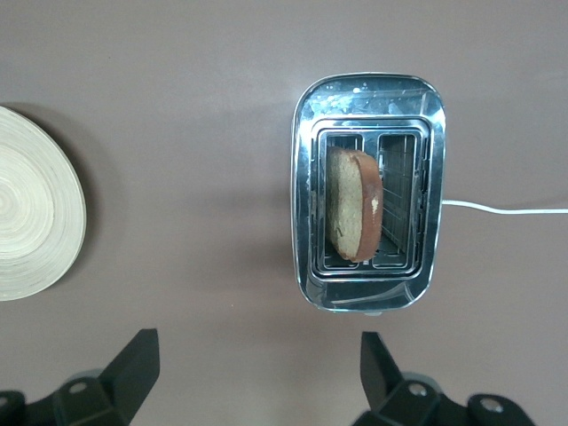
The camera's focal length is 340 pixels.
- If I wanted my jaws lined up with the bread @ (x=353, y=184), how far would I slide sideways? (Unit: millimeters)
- Approximately 74 mm to the right.
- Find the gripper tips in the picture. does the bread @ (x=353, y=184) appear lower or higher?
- In the picture, the bread @ (x=353, y=184) appears higher than the gripper tips.
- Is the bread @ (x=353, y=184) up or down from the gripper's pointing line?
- Go up.
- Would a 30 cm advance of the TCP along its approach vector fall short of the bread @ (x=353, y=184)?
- no
